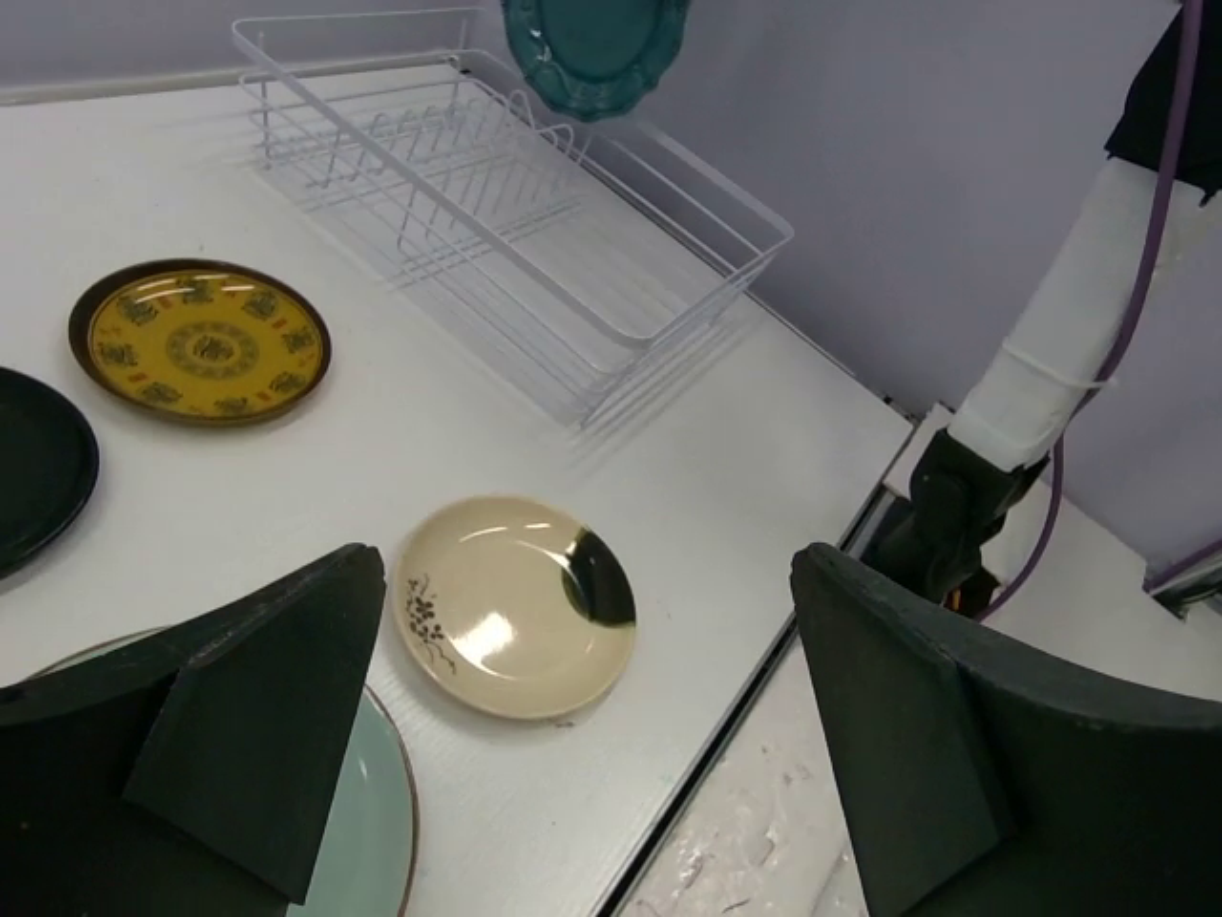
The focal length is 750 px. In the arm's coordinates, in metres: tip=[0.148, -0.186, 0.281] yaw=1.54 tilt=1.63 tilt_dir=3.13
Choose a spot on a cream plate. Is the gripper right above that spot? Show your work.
Cream plate: at (512, 606)
Where the gripper would land: (385, 880)
Offset right in the image ≈ 0.048 m
Offset up in the image ≈ 0.162 m
Image right, in the arm's axes = (cos(yaw), sin(yaw)) = (cos(1.54), sin(1.54)) = (0.031, 1.000)
Image up, in the arm's axes = (-sin(yaw), cos(yaw)) = (-1.000, 0.031)
Move = offset right * image right + offset up * image up = 0.048 * (0.031, 1.000) + 0.162 * (-1.000, 0.031) = (-0.161, 0.053) m
New position = tip + move = (0.148, -0.186) + (-0.161, 0.053) = (-0.013, -0.133) m
Distance to move = sqrt((-0.161)^2 + 0.053^2) = 0.169 m
Lined up (within 0.02 m)? 0.169 >= 0.02, so no
